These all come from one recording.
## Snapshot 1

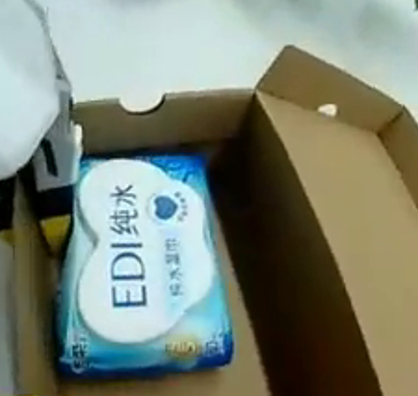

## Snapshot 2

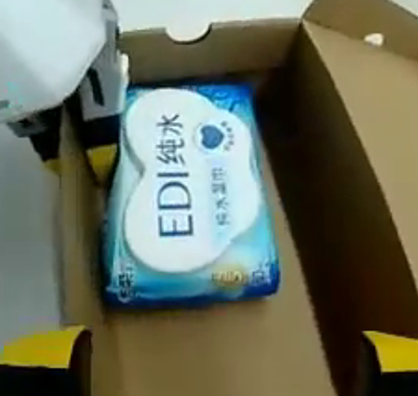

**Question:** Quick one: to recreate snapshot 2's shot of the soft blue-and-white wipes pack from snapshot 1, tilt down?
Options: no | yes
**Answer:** yes

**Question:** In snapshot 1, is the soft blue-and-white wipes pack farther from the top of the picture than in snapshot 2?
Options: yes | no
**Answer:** yes

